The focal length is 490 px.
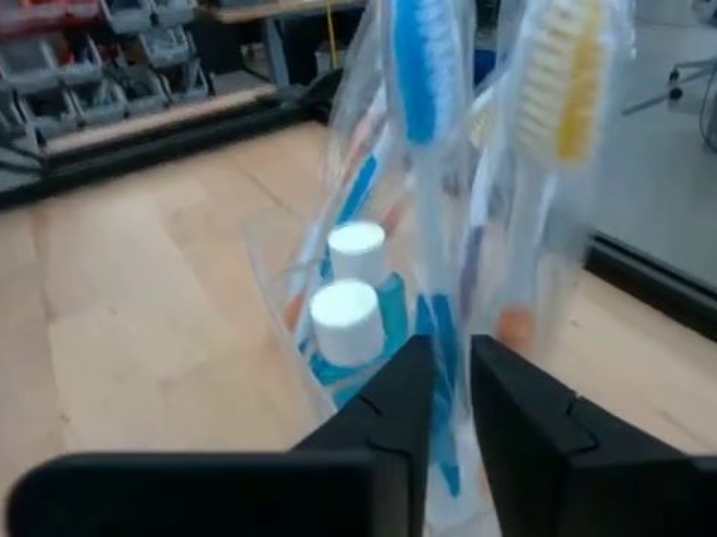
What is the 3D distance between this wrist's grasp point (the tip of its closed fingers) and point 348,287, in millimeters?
67

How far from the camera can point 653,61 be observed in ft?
10.865

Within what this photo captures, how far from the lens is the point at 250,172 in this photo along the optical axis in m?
0.483

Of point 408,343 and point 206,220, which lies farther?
point 206,220

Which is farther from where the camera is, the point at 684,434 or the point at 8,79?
the point at 8,79

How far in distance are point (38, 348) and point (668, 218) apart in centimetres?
202.5

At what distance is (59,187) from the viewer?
18.93 inches

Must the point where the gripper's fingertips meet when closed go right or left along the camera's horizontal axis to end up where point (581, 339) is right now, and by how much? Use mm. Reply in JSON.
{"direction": "right", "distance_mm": 104}

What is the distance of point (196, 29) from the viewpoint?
2001mm

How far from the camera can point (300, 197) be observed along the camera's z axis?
42.9cm

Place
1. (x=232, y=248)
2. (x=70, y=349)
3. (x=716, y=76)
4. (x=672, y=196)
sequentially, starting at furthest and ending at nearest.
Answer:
1. (x=716, y=76)
2. (x=672, y=196)
3. (x=232, y=248)
4. (x=70, y=349)

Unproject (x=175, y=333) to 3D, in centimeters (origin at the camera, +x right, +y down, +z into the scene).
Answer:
(-11.1, 4.0, 30.6)

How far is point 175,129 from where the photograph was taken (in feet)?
1.820

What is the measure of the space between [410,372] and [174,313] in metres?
0.270

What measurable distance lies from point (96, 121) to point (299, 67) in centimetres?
104.9

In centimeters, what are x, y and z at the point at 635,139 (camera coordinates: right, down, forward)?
(142.8, -66.7, 236.0)

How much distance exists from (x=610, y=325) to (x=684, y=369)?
4.3 centimetres

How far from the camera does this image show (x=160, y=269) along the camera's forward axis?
1.200 feet

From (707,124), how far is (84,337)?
9.861ft

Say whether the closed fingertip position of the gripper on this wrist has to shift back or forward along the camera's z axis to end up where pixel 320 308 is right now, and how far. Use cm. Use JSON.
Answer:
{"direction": "forward", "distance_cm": 5.5}

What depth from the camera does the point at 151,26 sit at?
182.5 centimetres

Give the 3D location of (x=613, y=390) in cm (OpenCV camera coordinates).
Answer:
(12.7, 6.1, 23.0)

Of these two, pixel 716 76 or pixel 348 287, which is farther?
pixel 716 76

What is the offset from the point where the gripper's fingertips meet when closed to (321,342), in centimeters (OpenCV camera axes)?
(-3.2, 0.5, 5.3)

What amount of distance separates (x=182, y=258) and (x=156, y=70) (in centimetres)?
188.0

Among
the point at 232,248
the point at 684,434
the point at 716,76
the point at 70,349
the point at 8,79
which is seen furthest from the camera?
the point at 716,76

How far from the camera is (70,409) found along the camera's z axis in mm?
267
